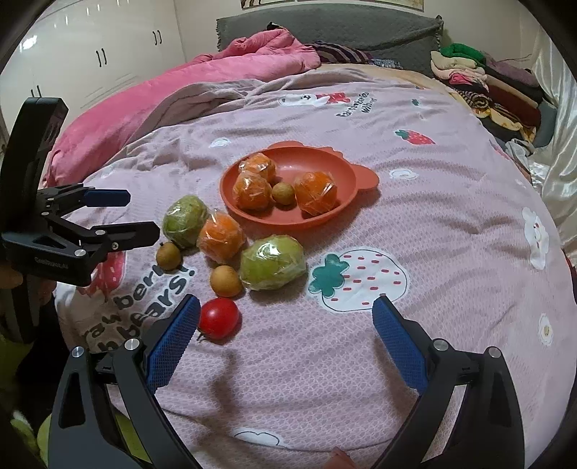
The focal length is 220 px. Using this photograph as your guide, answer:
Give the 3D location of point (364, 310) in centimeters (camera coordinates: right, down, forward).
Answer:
(5.6, 5.1, 14.4)

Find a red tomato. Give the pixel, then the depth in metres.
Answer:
[219,318], 0.139 metres

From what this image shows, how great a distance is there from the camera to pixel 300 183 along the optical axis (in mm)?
191

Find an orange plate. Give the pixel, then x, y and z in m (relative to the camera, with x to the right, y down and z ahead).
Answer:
(325, 158), at (0.046, -0.092, 0.244)

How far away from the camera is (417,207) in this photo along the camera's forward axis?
0.190 metres

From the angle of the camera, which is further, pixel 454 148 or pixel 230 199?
pixel 454 148

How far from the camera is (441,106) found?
0.458 m

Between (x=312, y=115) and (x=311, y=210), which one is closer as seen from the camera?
(x=311, y=210)

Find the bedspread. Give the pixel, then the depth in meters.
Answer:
(450, 223), 0.179 meters

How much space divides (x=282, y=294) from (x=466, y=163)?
0.327 metres

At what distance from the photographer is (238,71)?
1.711ft

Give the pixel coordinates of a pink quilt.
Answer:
(202,79)

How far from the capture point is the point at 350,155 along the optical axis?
0.263 metres

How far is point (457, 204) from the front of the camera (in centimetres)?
18.4

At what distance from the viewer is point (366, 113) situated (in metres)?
0.373

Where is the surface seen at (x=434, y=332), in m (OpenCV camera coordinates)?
(0.106, 0.067, 0.120)

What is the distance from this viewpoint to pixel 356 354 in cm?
12.2

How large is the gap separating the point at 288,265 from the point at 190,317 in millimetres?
77

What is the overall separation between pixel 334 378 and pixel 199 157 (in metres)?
0.307

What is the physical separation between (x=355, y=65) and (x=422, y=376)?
5.453ft

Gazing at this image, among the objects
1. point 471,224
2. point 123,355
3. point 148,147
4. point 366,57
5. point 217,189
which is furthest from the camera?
point 366,57
